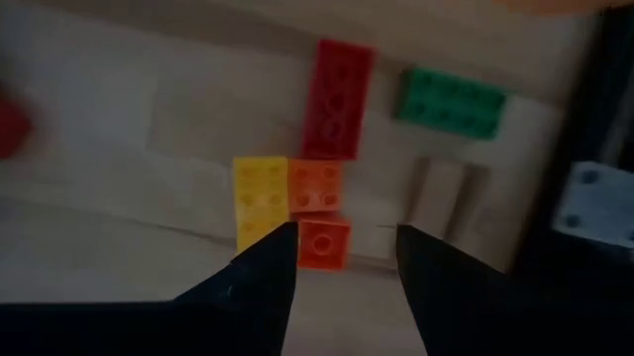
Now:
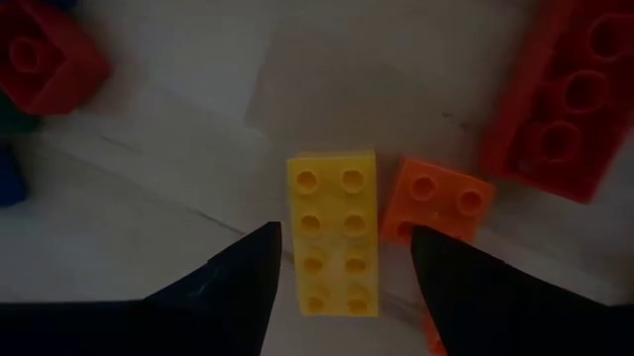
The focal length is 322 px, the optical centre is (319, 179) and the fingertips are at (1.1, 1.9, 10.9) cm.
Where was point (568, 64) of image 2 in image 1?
[329, 86]
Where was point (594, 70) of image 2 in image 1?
[340, 89]
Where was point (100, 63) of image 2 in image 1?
[21, 121]
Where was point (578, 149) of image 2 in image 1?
[344, 131]
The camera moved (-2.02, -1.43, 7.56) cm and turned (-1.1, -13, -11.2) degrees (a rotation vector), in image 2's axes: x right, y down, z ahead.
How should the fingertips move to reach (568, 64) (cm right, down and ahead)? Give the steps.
Same point in image 1: (329, 86)
Lens distortion: small
Corrected for the turn = (329, 86) rotated by (1.1, 13, 11.2) degrees = (423, 87)
Disparity in x = 423 - 568 = -145 px
Pixels from centre = 423 - 319 = 104 px
Depth = (focal length × move right - pixels from centre × move ahead) / disparity = (322 × (-2.02) - 104 × 7.56) / (-145) = (-650.44 - 786.24) / (-145) = -1436.68 / (-145) = 9.9 cm
Right of the camera = (x - centre x) × depth / focal length = (568 - 319) × 9.9 / 322 = 7.7 cm
Down from the camera = (y - centre y) × depth / focal length = (64 - 179) × 9.9 / 322 = -3.5 cm
From the fingertips = (right, down, depth) - fingertips = (7.7, -3.5, 9.9) - (1.1, 1.9, 10.9) = (6.6, -5.4, -1.0) cm
If I closed now, would that point be between the fingertips? no
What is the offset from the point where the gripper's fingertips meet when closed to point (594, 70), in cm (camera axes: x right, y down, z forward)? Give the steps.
Same point in image 1: (340, 89)
Lens distortion: small
Corrected for the turn = (340, 89) rotated by (1.1, 13, 11.2) degrees = (435, 91)
Disparity in x = 435 - 594 = -159 px
Pixels from centre = 435 - 319 = 116 px
Depth = (focal length × move right - pixels from centre × move ahead) / disparity = (322 × (-2.02) - 116 × 7.56) / (-159) = (-650.44 - 876.96) / (-159) = -1527.4 / (-159) = 9.6 cm
Right of the camera = (x - centre x) × depth / focal length = (594 - 319) × 9.6 / 322 = 8.2 cm
Down from the camera = (y - centre y) × depth / focal length = (70 - 179) × 9.6 / 322 = -3.2 cm
From the fingertips = (right, down, depth) - fingertips = (8.2, -3.2, 9.6) - (1.1, 1.9, 10.9) = (7.1, -5.1, -1.3) cm
If I closed now, would that point be between the fingertips? no
